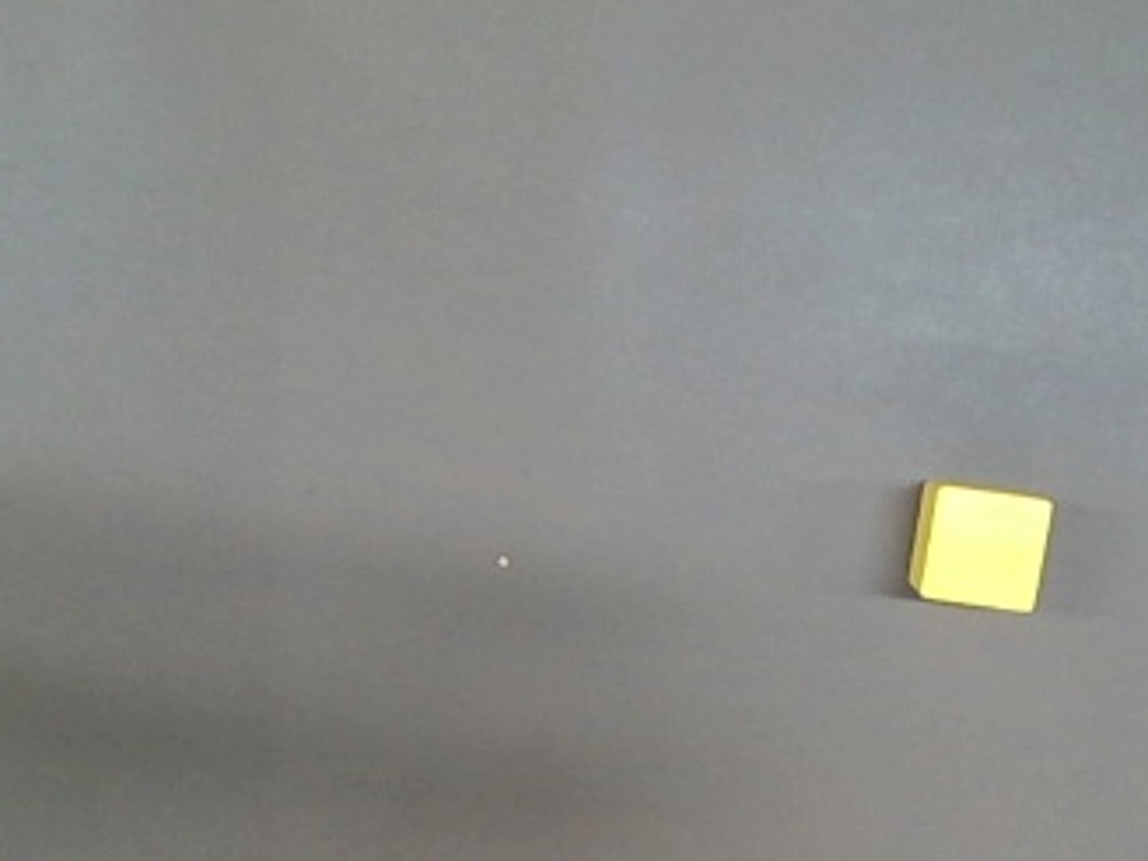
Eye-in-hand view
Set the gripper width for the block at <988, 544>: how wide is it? 5.7 cm
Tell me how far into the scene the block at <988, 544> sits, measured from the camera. 58.6 cm
